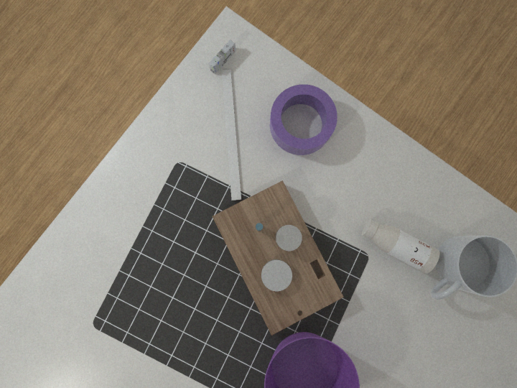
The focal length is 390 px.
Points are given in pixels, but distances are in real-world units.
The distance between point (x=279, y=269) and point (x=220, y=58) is 37.2 centimetres.
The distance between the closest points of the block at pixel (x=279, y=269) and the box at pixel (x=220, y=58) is 23.0 centimetres.
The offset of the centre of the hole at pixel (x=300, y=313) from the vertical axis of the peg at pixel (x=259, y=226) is 15.2 centimetres.
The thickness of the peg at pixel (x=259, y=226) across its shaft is 1.1 centimetres.
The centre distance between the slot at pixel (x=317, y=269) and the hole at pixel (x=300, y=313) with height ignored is 7.5 centimetres.
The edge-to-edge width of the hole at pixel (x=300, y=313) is 0.8 centimetres.
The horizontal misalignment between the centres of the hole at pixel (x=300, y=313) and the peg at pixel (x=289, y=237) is 12.1 centimetres.
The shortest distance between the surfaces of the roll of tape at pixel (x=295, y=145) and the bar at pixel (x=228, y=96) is 6.1 centimetres.
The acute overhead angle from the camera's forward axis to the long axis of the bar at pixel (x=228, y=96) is 6°.
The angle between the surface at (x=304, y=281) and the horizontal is 0°.
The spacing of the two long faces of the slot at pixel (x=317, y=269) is 1.3 centimetres.
